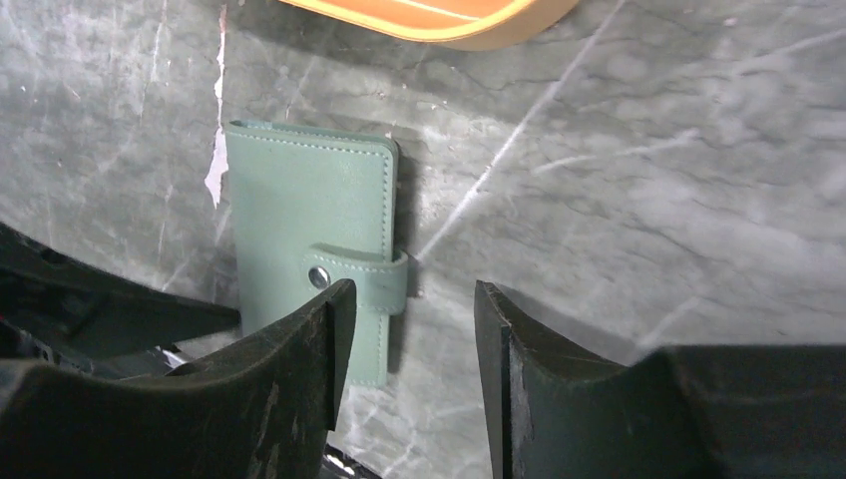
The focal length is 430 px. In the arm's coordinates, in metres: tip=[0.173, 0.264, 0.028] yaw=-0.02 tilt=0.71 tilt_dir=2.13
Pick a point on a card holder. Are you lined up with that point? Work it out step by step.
Card holder: pixel (312, 175)
Where the gripper would land if it went straight down: (438, 272)
Error right in the image ≈ -0.043 m
Error up in the image ≈ 0.036 m
Image right, in the arm's axes = (cos(yaw), sin(yaw)) = (cos(-0.02), sin(-0.02)) = (1.000, -0.020)
Image up, in the arm's axes = (-sin(yaw), cos(yaw)) = (0.020, 1.000)
Move = error right × image right + error up × image up = -0.043 × (1.000, -0.020) + 0.036 × (0.020, 1.000) = (-0.042, 0.037) m
Target = tip + move = (0.173, 0.264) + (-0.042, 0.037) = (0.131, 0.301) m
Length of the move = √((-0.042)² + 0.037²) = 0.056 m
Lined up (within 0.02 m)? 0.056 ≥ 0.02, so no
